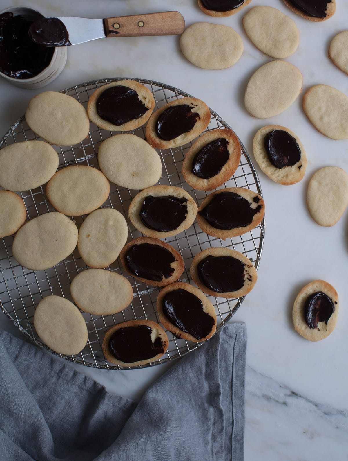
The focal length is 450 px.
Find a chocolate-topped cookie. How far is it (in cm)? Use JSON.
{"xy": [120, 105], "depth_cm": 49.9}
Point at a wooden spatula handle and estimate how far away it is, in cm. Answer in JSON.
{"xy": [145, 25], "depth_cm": 51.8}
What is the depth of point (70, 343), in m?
0.50
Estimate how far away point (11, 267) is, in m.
0.52
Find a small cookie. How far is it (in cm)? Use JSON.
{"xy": [162, 211], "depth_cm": 49.9}
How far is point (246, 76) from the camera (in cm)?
55.1
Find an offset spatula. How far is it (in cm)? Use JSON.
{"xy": [103, 28], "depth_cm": 51.5}
